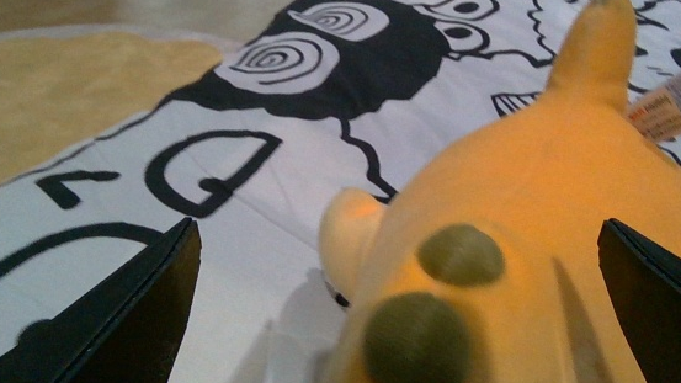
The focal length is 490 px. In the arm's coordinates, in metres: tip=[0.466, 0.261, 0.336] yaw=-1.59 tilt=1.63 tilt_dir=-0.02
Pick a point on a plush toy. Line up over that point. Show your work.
Plush toy: at (480, 314)
Going straight down, the gripper lands at: (391, 289)
Gap right in the image ≈ 0.019 m
Gap up in the image ≈ -0.004 m
Image right, in the arm's axes = (cos(yaw), sin(yaw)) = (cos(-1.59), sin(-1.59)) = (-0.019, -1.000)
Image up, in the arm's axes = (-sin(yaw), cos(yaw)) = (1.000, -0.019)
Move = gap right × image right + gap up × image up = 0.019 × (-0.019, -1.000) + (-0.004) × (1.000, -0.019) = (-0.004, -0.019) m
New position = tip + move = (0.466, 0.261) + (-0.004, -0.019) = (0.462, 0.242) m
Distance to move = √((-0.004)² + (-0.019)²) = 0.019 m
Lined up already (within 0.02 m)? 0.019 < 0.02, so yes
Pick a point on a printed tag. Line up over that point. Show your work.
Printed tag: at (660, 113)
Going straight down, the gripper lands at: (391, 289)
Gap right in the image ≈ 0.122 m
Gap up in the image ≈ 0.108 m
Image right, in the arm's axes = (cos(yaw), sin(yaw)) = (cos(-1.59), sin(-1.59)) = (-0.019, -1.000)
Image up, in the arm's axes = (-sin(yaw), cos(yaw)) = (1.000, -0.019)
Move = gap right × image right + gap up × image up = 0.122 × (-0.019, -1.000) + 0.108 × (1.000, -0.019) = (0.106, -0.124) m
New position = tip + move = (0.466, 0.261) + (0.106, -0.124) = (0.572, 0.137) m
Distance to move = √(0.106² + (-0.124)²) = 0.163 m
Lined up already (within 0.02 m)? 0.163 ≥ 0.02, so no
